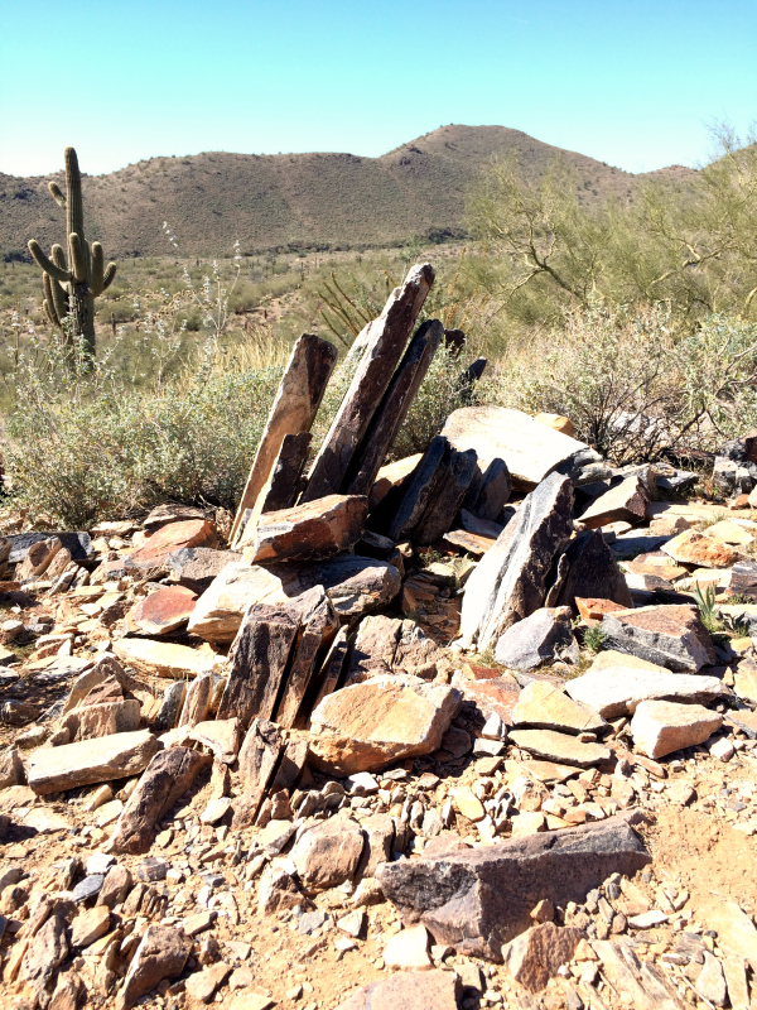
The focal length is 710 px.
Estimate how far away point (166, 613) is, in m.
4.012
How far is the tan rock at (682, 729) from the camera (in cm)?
289.8
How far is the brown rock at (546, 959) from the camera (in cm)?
201.6
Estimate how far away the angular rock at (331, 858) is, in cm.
233.8
